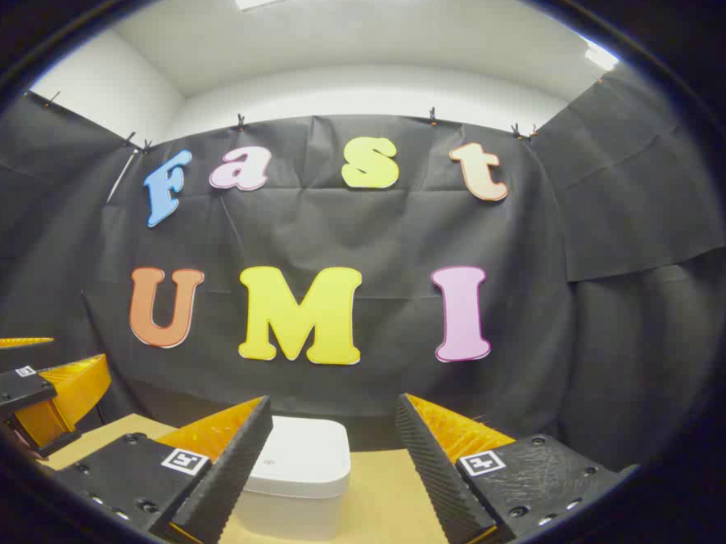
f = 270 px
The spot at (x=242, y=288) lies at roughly sixty-seven centimetres from the camera.
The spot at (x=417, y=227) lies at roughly seventy-four centimetres from the camera.
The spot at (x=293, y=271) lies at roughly sixty-nine centimetres from the camera.
